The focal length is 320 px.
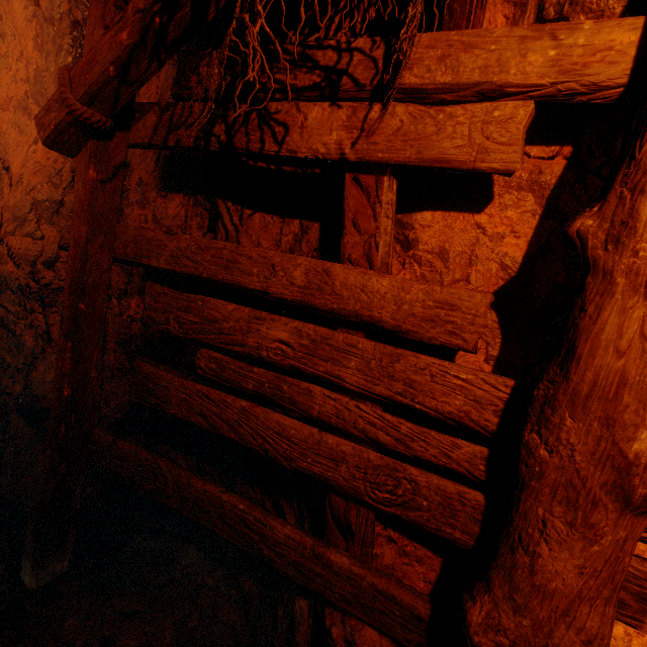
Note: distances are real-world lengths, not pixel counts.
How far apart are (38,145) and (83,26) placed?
3.45 ft

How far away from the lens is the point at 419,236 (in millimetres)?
1592

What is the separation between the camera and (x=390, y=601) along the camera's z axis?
142 cm

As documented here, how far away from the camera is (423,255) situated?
5.17 ft

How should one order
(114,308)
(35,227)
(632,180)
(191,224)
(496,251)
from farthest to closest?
(35,227) > (114,308) > (191,224) > (496,251) > (632,180)

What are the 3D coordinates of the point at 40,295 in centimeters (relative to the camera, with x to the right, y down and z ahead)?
(-253, -25, 289)

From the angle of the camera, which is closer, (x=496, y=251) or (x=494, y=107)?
(x=494, y=107)

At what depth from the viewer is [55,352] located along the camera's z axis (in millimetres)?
2963

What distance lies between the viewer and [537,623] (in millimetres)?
989

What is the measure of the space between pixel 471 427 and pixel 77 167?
245cm

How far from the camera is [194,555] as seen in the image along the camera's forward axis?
2.48 m

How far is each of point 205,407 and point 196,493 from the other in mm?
488

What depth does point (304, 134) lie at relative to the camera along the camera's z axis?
1.52m

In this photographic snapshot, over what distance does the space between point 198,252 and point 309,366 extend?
2.88 feet

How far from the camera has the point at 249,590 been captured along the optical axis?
229 centimetres

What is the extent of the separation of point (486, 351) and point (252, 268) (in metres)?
1.20

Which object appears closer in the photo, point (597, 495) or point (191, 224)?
point (597, 495)

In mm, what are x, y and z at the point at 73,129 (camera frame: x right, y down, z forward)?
(-1300, -1006, 1681)

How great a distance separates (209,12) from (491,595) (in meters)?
2.57

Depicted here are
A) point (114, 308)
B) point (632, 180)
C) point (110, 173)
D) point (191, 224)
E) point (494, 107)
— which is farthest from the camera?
point (114, 308)

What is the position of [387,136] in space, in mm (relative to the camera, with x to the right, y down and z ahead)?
(275, -798, 1384)

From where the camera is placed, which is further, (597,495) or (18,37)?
(18,37)

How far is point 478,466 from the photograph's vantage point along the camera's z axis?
130 centimetres
